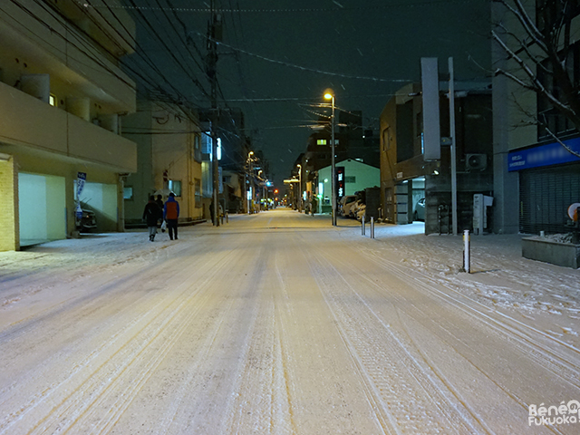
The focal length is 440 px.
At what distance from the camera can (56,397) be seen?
351 centimetres

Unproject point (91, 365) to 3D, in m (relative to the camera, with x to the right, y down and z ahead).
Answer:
(-1.89, 1.41, 4.19)

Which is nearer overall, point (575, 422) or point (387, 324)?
point (575, 422)

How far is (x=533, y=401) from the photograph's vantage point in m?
3.43

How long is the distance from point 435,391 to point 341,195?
136ft

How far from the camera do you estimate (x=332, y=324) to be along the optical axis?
554cm

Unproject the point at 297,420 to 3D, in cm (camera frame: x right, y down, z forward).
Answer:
(5, 145, 314)

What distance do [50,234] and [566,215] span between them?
789 inches

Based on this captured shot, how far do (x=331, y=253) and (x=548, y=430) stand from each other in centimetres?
1044

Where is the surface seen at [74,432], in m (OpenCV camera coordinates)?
(-1.47, 1.47, 2.99)

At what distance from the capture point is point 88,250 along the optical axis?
14420 mm

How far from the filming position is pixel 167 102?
2918 cm

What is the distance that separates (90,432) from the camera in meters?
2.99

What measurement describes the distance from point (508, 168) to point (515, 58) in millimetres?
8575

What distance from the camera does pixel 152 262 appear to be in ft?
38.1

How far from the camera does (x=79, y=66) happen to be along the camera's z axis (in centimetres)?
1725

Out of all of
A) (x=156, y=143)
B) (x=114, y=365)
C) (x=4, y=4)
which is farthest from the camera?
(x=156, y=143)

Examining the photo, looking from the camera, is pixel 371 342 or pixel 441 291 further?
pixel 441 291

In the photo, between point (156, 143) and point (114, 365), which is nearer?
point (114, 365)

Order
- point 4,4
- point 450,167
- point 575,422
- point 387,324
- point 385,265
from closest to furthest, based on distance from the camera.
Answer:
point 575,422, point 387,324, point 385,265, point 4,4, point 450,167

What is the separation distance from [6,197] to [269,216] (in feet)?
140

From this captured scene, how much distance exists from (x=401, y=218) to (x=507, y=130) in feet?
35.4

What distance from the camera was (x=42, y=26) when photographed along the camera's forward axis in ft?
48.1
